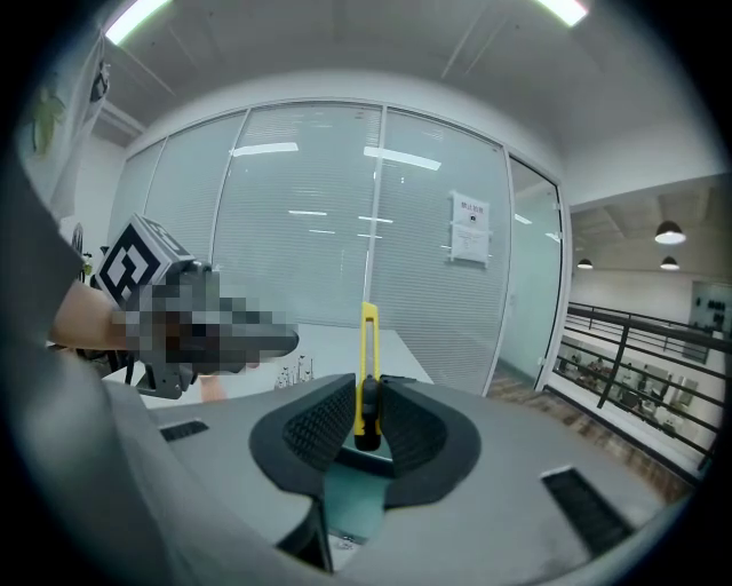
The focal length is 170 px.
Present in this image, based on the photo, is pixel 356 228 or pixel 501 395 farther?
pixel 501 395

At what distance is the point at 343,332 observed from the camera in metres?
0.96

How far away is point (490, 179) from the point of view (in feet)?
3.52

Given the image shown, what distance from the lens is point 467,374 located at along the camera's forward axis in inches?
47.14

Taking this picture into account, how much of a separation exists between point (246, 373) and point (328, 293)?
0.65m

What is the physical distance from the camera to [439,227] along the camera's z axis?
107.4 cm

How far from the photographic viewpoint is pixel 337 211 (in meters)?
1.01

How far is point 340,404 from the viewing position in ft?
0.28

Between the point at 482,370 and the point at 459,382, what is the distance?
231 millimetres

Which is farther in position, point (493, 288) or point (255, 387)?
point (493, 288)

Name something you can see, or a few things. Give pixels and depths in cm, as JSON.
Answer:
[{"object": "utility knife", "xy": [367, 343], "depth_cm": 12.6}]

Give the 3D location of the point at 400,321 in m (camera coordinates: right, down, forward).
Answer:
(0.225, 0.212, 1.106)

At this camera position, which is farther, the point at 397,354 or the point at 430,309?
the point at 430,309

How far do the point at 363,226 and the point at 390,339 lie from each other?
0.69 m

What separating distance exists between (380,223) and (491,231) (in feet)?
2.83

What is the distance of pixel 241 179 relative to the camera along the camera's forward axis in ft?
3.06

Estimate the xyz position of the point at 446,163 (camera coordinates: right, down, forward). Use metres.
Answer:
(0.588, -0.922, 1.037)

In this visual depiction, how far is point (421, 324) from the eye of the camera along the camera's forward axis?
112.1 centimetres
